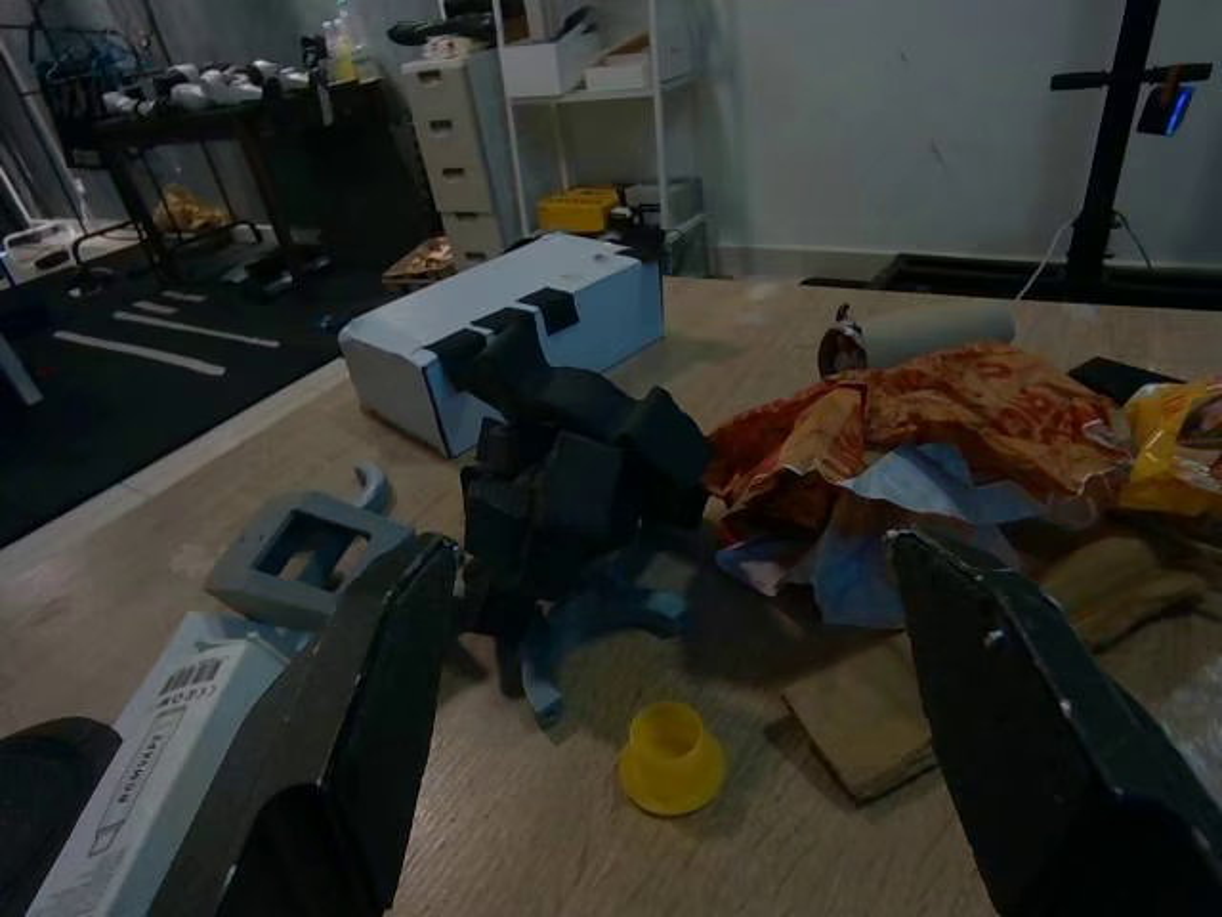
If y coordinates were measured upward from the bottom edge of the photo, which of the yellow cap at x=674, y=755 or the crumpled orange wrapper would have the larger y?
The crumpled orange wrapper
If some code reports x(the crumpled orange wrapper) < x(the yellow cap at x=674, y=755) for this photo, which way across the image, left or right, does its x-axis run?
Left
Would the test x < width / 2 evaluate to true for the crumpled orange wrapper?
No
